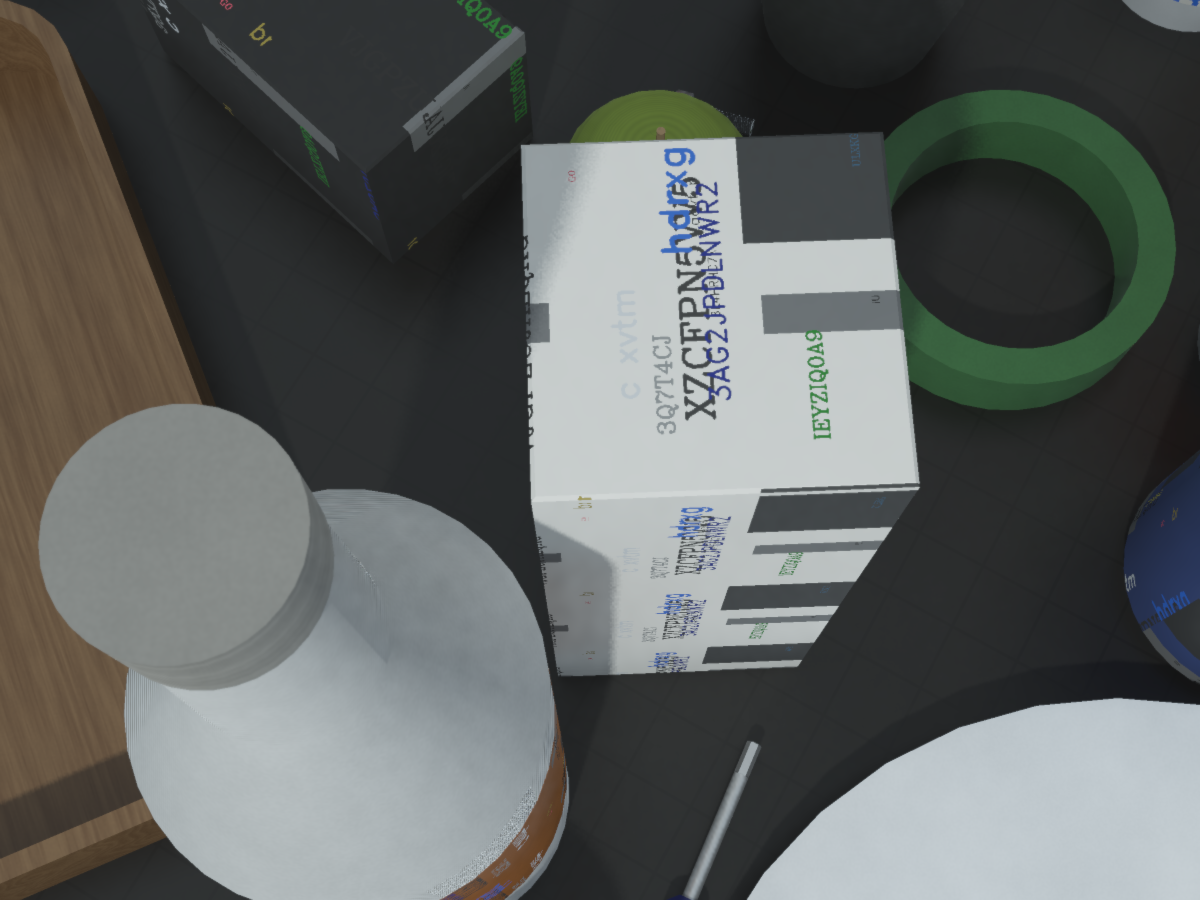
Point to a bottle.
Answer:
[308,668]

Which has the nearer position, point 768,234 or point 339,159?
point 768,234

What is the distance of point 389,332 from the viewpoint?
508mm

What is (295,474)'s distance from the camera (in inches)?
7.10

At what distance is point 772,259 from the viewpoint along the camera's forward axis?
30.5 centimetres

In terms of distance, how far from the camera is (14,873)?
0.424 meters

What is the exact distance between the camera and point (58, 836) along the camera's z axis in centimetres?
42.6

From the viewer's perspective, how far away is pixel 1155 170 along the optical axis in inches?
20.67

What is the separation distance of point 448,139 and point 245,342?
0.304 feet

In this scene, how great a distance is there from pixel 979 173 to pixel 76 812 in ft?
1.120

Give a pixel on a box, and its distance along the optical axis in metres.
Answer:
[710,393], 0.297 metres

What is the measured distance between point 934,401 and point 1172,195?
0.108 meters

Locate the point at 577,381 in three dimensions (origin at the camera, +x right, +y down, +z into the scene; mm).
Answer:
(-4, -13, 298)

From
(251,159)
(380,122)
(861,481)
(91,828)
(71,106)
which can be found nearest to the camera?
(861,481)

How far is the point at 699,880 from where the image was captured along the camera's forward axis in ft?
1.476

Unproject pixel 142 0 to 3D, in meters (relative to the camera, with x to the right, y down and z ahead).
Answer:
(-0.144, -0.141, 0.506)

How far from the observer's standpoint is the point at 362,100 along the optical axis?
461 millimetres

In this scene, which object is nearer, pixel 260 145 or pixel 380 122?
pixel 380 122

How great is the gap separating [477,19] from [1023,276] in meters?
0.190
